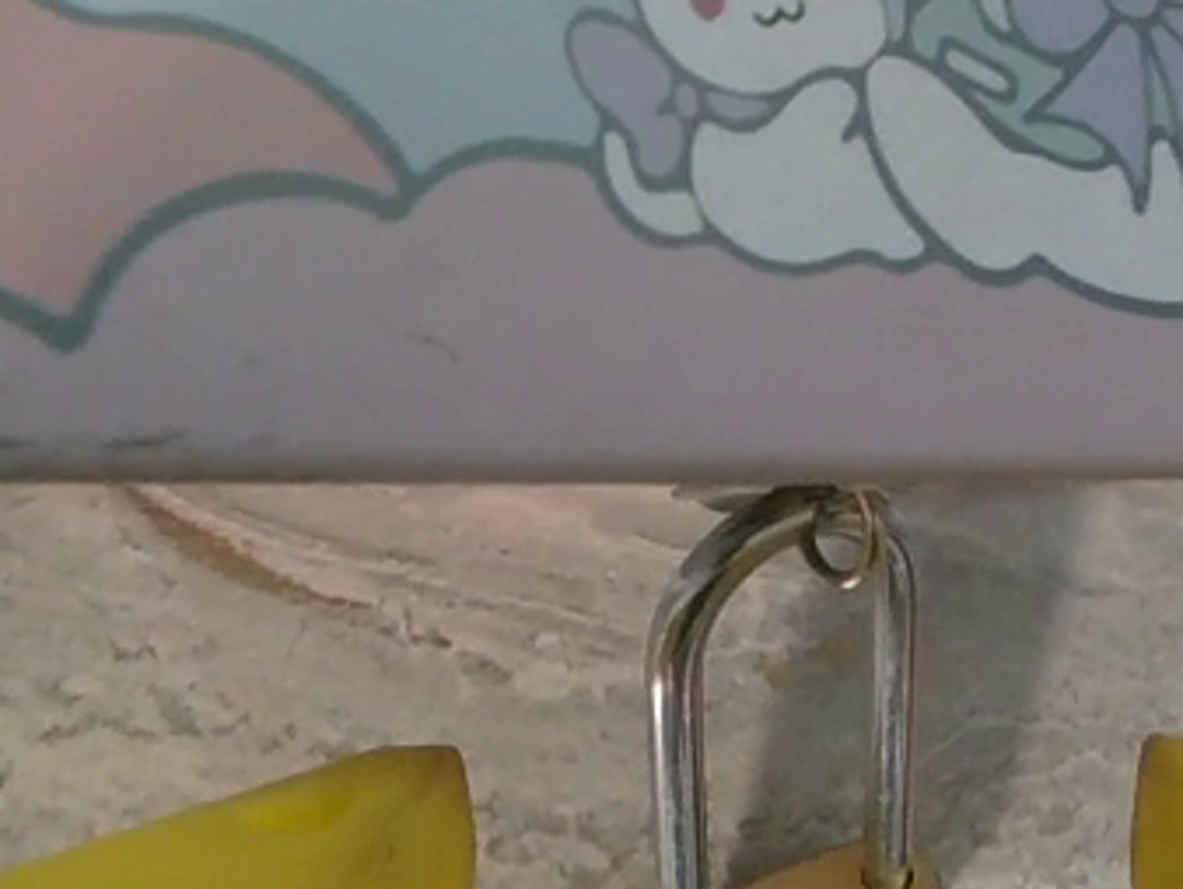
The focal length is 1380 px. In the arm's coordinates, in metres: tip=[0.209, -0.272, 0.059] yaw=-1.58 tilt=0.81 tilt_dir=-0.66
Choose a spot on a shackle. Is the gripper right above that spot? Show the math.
Shackle: at (810, 516)
Spot straight below the gripper: (683, 779)
Error right in the image ≈ 0.004 m
Error up in the image ≈ 0.020 m
Image right, in the arm's axes = (cos(yaw), sin(yaw)) = (cos(-1.58), sin(-1.58)) = (-0.009, -1.000)
Image up, in the arm's axes = (-sin(yaw), cos(yaw)) = (1.000, -0.009)
Move = error right × image right + error up × image up = 0.004 × (-0.009, -1.000) + 0.020 × (1.000, -0.009) = (0.020, -0.004) m
Target = tip + move = (0.209, -0.272) + (0.020, -0.004) = (0.229, -0.276) m
Distance to move = √(0.020² + (-0.004)²) = 0.02040 m
Lined up (within 0.02 m)? 0.02040 ≥ 0.02, so no
